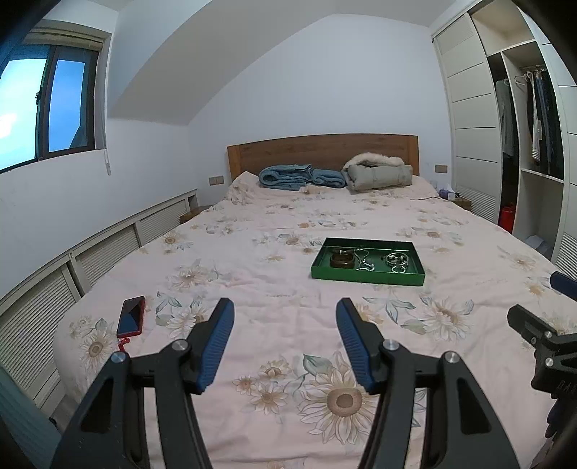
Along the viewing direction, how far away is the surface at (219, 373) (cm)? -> Roughly 32.3 cm
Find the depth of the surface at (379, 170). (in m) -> Roughly 1.478 m
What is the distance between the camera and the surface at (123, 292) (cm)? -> Roughly 56.0 cm
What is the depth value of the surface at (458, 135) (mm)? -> Roughly 1528 mm
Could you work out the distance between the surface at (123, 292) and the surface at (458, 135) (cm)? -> Roughly 276.7 cm
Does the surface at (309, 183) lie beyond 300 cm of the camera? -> No
